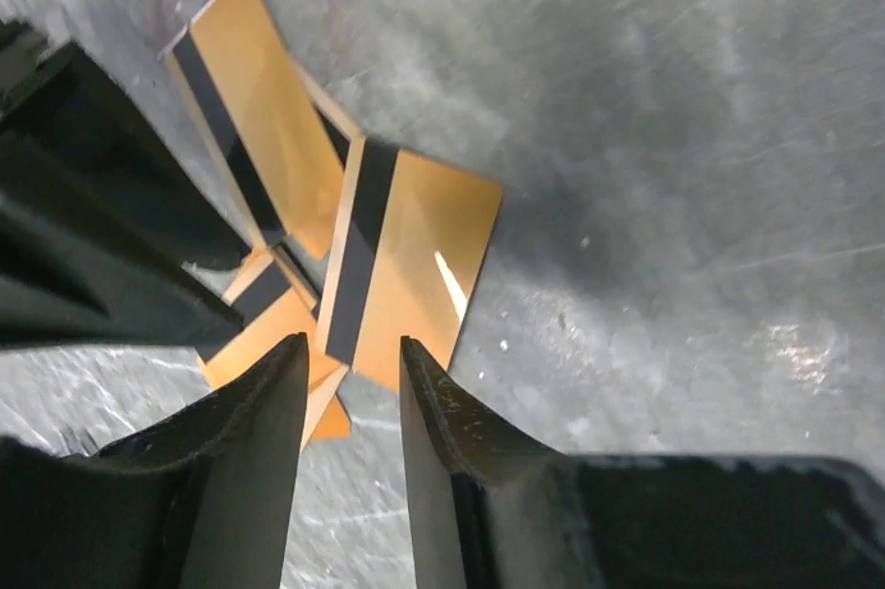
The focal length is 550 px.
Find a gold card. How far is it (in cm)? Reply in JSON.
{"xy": [232, 65], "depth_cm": 20.4}
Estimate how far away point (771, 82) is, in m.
0.118
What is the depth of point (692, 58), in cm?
12.4
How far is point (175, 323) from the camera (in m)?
0.158
